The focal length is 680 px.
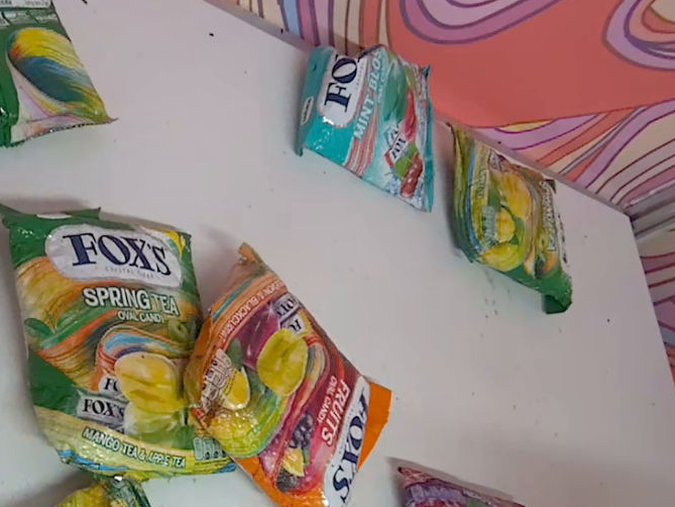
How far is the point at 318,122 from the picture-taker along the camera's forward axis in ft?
1.849

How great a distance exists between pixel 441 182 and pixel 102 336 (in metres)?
0.429

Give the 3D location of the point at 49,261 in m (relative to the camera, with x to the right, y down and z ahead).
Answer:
(-0.149, 0.001, 0.336)

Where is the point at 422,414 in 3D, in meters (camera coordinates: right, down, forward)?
(0.061, 0.118, 0.553)

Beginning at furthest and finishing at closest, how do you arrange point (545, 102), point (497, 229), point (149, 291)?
point (545, 102), point (497, 229), point (149, 291)

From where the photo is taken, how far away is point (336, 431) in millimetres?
424

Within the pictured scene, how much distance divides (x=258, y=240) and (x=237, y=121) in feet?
0.309

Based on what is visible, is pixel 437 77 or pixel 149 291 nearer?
pixel 149 291

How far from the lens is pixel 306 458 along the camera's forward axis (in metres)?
0.399

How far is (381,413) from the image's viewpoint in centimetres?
49.6

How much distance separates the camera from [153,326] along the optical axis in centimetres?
36.8

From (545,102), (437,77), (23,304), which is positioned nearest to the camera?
(23,304)

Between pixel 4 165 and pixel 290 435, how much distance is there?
0.225 m

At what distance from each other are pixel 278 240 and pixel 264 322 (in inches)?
4.17

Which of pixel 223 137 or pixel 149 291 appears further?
pixel 223 137

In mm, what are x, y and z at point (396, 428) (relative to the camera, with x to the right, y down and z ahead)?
(40, 122, 524)

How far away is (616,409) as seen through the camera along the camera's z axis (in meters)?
0.760

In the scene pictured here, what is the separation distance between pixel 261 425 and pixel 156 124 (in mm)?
217

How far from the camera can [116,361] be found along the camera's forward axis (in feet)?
1.096

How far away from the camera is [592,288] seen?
82.9 cm

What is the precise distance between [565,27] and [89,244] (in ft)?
1.756

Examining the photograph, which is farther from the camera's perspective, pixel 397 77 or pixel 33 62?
pixel 397 77

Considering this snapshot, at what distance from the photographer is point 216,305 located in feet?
1.327
